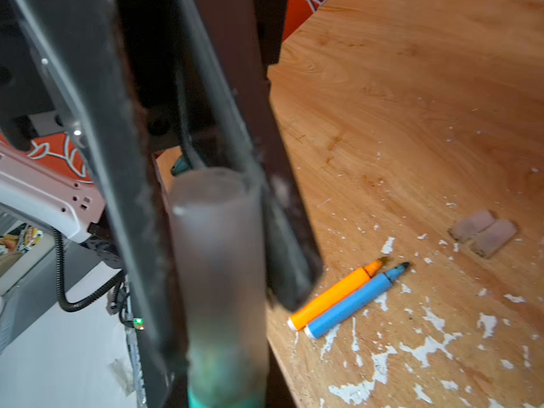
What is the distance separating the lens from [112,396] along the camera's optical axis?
0.402 m

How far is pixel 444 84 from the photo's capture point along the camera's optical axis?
16.28 inches

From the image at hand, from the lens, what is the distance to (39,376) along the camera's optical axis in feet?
1.589

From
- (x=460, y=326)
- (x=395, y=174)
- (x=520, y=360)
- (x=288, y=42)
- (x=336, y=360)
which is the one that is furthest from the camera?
(x=288, y=42)

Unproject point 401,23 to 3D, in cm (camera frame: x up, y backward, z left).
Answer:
(28.6, -50.7, -21.3)

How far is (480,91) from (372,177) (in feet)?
0.519

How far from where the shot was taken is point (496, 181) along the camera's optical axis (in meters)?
0.333

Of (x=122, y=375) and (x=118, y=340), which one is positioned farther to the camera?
(x=118, y=340)

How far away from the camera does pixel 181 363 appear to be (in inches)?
1.77

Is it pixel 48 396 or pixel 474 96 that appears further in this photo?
pixel 48 396

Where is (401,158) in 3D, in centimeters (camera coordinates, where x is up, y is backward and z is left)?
(5.5, -38.9, -15.7)

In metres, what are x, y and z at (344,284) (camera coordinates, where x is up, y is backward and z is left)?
(-0.078, -0.333, -0.073)

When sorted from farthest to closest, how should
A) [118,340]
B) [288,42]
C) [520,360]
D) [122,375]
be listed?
1. [288,42]
2. [118,340]
3. [122,375]
4. [520,360]

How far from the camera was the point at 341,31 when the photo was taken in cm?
57.2

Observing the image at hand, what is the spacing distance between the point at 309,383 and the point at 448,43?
0.457m

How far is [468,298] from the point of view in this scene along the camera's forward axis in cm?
29.7

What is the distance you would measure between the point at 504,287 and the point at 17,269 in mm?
932

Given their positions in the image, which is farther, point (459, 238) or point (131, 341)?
point (131, 341)

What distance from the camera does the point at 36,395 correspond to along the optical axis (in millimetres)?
468

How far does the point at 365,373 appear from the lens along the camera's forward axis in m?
0.300

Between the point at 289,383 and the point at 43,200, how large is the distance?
1.093ft

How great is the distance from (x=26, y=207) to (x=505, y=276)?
1.592ft

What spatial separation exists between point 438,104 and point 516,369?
0.911 ft
